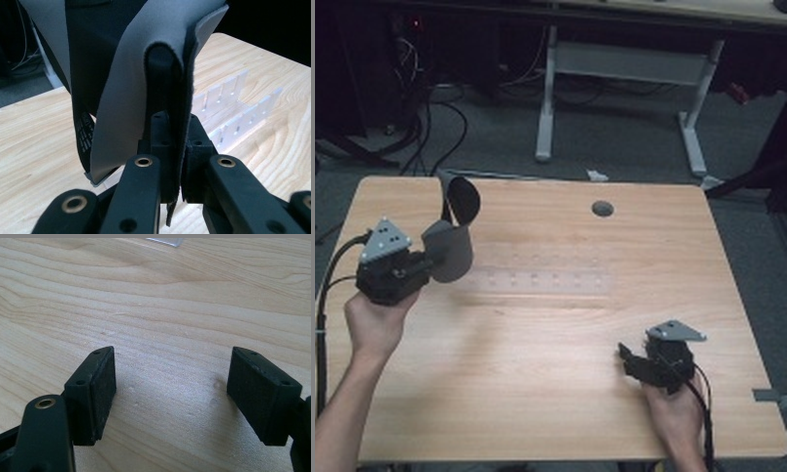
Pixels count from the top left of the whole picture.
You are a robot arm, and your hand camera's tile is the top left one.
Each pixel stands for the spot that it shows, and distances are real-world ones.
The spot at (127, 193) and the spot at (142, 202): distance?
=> 0.5 centimetres
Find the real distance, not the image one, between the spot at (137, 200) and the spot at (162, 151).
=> 2.7 centimetres
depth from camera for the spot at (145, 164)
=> 7.3 centimetres
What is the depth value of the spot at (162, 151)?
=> 8.0 centimetres
